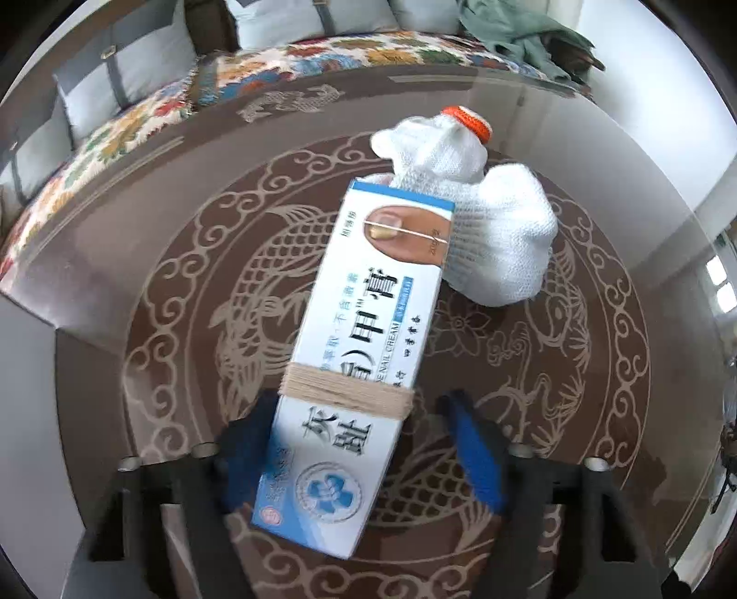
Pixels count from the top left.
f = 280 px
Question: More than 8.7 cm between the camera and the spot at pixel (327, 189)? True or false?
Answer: True

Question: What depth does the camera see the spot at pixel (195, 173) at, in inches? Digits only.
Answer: 8.2

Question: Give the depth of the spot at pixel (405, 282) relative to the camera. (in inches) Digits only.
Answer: 3.9

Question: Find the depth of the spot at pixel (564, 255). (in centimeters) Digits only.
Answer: 16.3

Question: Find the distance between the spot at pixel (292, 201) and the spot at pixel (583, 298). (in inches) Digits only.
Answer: 8.5

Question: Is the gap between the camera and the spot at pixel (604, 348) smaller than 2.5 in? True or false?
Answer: False

